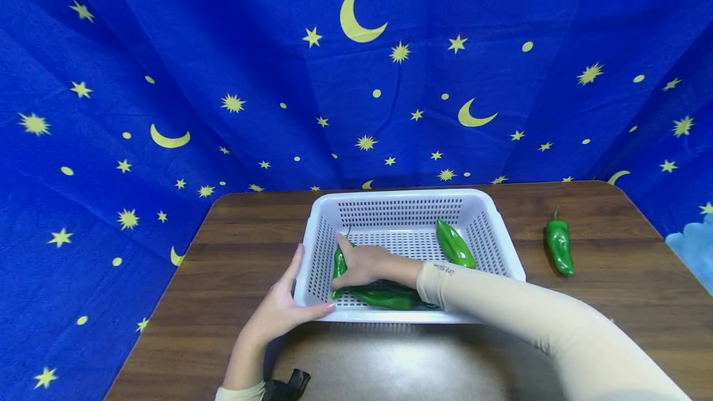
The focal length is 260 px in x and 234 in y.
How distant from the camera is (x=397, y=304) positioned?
1.461ft

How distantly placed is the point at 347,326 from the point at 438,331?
15.7cm

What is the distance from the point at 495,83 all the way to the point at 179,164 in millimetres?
674

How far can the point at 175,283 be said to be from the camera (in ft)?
1.83

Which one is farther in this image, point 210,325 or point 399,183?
point 399,183

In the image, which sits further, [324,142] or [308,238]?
[324,142]

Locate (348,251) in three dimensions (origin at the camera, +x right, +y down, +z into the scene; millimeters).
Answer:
(-19, 102, 476)

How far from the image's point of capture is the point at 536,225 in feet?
1.86

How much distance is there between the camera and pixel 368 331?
46.1cm

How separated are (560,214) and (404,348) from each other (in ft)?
1.50

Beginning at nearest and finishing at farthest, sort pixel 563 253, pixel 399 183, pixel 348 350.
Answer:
1. pixel 348 350
2. pixel 563 253
3. pixel 399 183

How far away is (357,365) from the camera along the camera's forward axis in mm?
424

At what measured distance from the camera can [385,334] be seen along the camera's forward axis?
1.493 feet

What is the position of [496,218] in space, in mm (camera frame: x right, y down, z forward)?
(241, 35, 462)

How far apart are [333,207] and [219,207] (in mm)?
364

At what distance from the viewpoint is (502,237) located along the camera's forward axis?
1.443ft

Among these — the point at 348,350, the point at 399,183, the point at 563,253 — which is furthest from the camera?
the point at 399,183

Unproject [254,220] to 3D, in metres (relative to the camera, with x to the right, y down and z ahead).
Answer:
(-0.263, 0.056, 0.666)

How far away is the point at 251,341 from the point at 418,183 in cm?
50.9

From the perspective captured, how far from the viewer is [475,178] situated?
64.1cm

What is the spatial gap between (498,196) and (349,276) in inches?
17.08

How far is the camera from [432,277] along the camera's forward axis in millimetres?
348

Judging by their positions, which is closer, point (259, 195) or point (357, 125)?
point (357, 125)
